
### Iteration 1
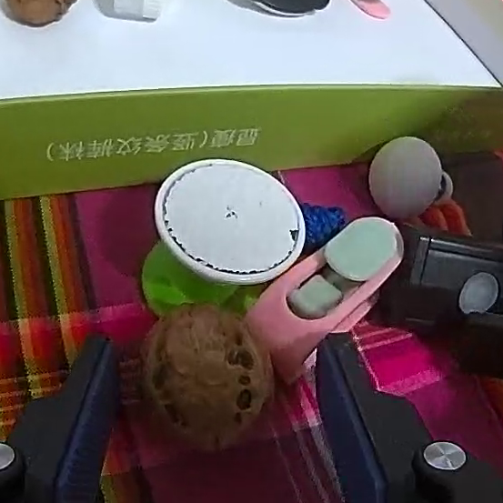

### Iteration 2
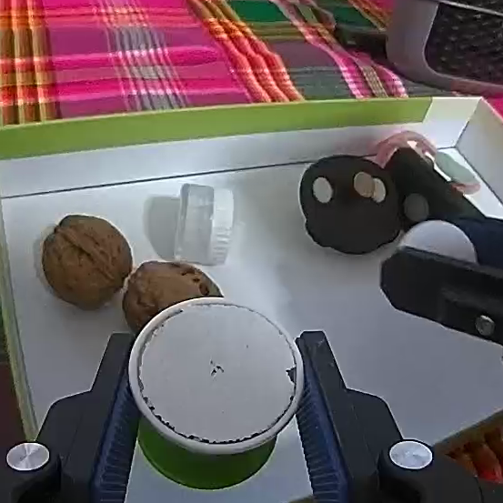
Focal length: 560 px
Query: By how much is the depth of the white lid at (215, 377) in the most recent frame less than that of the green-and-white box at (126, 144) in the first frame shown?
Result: 0.041 m
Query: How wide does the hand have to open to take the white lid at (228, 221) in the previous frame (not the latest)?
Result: 0.034 m
